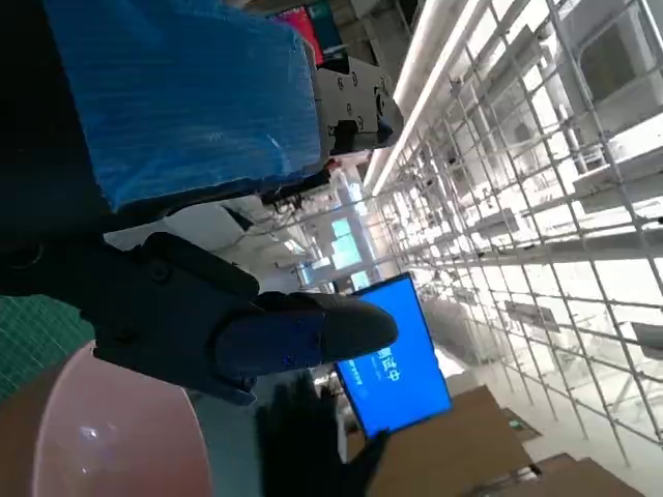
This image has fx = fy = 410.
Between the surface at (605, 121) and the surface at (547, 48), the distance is 0.78 m.
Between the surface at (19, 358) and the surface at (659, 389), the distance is 4.11 m.
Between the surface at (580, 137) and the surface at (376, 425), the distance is 2.91 m.
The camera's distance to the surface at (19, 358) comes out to 0.31 m.
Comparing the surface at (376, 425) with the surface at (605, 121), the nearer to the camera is the surface at (376, 425).
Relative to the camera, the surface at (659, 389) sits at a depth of 3.14 m.
